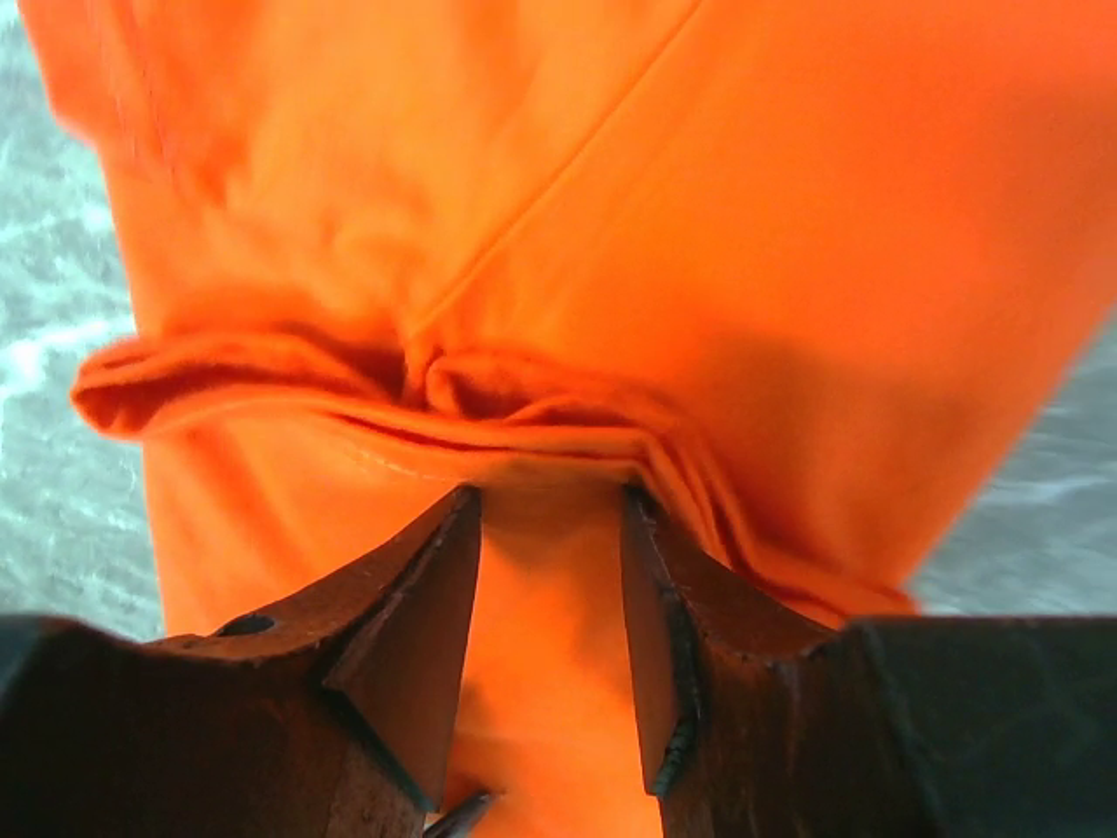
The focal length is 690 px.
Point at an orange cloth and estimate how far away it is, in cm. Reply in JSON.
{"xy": [774, 261], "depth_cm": 11.9}
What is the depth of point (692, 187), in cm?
11.8
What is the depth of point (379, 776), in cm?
7.7
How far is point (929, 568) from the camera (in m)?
0.147
